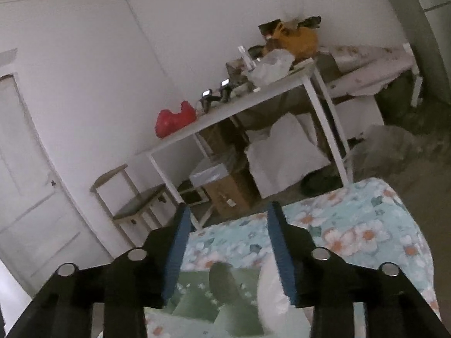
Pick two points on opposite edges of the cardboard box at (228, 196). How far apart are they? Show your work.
Real size: about 32.6 cm
Opposite edges: (214, 205), (254, 182)
Size in pixels = sqrt((254 - 214)^2 + (205 - 182)^2) = 46 px
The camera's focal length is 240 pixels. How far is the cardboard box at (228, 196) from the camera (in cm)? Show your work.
Depth = focal length * real size / size in pixels = 240 * 32.6 / 46 = 170.1 cm
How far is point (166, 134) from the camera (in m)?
1.510
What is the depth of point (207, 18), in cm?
216.2
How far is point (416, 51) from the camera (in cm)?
139.0
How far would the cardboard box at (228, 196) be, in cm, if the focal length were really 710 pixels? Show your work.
Depth = focal length * real size / size in pixels = 710 * 32.6 / 46 = 503.2 cm
